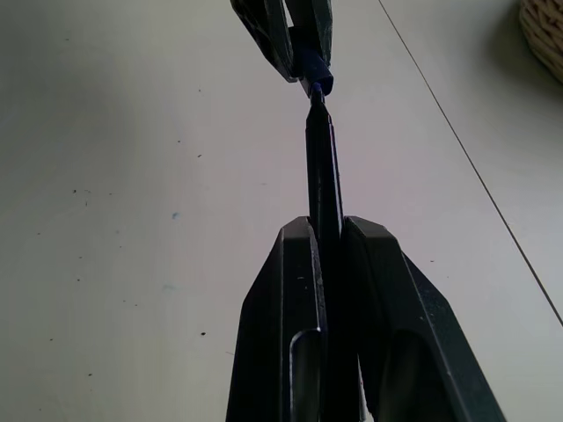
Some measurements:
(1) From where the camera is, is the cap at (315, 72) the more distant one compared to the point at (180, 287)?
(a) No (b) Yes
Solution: (a)
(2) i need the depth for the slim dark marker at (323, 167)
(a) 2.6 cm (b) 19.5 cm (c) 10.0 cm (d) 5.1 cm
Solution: (c)
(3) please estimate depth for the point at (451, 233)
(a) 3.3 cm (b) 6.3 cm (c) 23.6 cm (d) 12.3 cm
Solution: (c)
